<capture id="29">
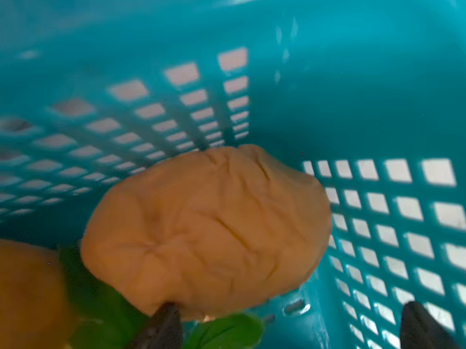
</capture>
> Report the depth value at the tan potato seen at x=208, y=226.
Maybe 96 mm.
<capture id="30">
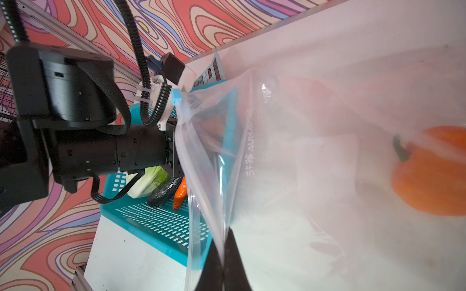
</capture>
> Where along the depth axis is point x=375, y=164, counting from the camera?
Its depth is about 218 mm.
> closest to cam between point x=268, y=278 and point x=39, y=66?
Point x=39, y=66 is closer to the camera.
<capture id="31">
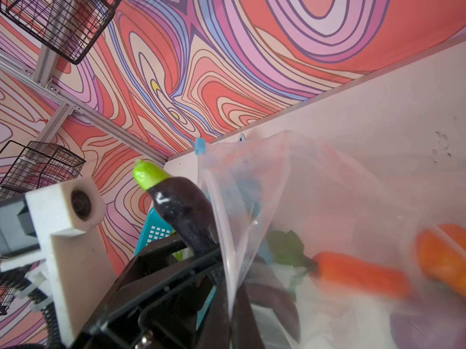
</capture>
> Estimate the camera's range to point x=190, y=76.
It's 522 mm away.
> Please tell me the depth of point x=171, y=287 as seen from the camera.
114 mm.
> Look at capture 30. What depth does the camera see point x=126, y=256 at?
Around 449 mm.
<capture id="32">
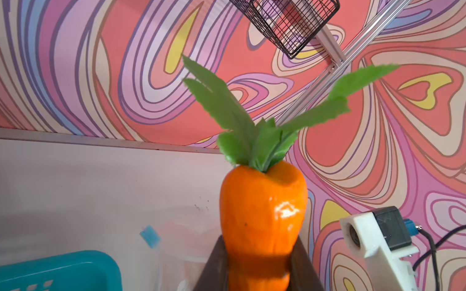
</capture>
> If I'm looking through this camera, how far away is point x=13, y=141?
That's 371 mm.
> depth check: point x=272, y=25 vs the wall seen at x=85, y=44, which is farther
That would be point x=272, y=25.
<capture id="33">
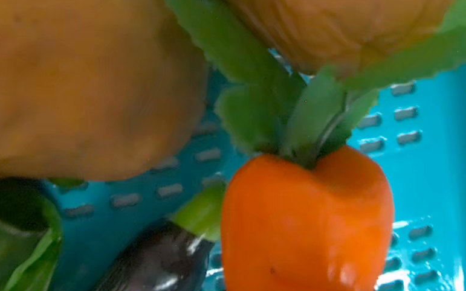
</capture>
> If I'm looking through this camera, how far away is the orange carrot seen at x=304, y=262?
I'd estimate 72 mm.
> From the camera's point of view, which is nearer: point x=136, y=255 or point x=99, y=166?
Point x=99, y=166 is nearer the lens.
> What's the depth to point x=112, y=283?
Approximately 152 mm.
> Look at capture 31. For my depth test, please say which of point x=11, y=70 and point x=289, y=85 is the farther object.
I'd go with point x=11, y=70.
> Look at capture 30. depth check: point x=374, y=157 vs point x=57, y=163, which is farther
Looks like point x=374, y=157.
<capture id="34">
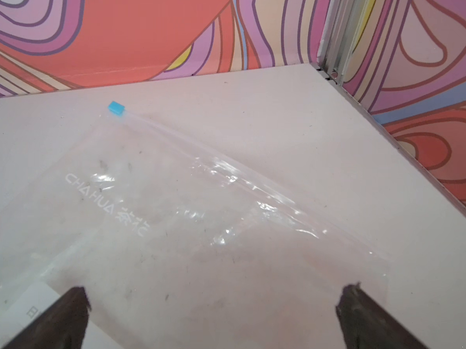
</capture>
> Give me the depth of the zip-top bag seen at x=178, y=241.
208 mm or so.
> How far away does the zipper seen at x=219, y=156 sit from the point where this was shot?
Close to 270 mm.
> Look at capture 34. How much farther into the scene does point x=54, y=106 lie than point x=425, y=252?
Estimated 104 mm.
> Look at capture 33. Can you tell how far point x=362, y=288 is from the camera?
Its depth is about 75 mm.
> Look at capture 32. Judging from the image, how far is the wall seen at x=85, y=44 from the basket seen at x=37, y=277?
It comes to 299 mm.
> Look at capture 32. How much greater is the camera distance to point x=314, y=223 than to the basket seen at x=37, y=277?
Roughly 444 mm farther from the camera.
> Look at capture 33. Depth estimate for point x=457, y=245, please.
It's roughly 170 mm from the lens.
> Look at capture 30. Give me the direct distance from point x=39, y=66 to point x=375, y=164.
Around 368 mm, point to point.
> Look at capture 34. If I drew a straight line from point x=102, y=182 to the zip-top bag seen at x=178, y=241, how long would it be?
It comes to 97 mm.
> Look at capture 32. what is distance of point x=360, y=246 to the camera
Roughly 176 mm from the viewpoint.
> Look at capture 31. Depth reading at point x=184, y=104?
I'd estimate 607 mm.
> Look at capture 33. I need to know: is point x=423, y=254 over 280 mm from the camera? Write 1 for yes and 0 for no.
0
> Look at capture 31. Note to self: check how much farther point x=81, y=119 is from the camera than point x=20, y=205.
Looks like 590 mm.
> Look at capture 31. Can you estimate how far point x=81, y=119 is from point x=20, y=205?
About 755 mm, straight-line.
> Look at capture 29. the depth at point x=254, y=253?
98 mm.
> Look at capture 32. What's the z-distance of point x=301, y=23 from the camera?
Roughly 464 mm from the viewpoint.
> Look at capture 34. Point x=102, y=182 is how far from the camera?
The depth is 242 mm.
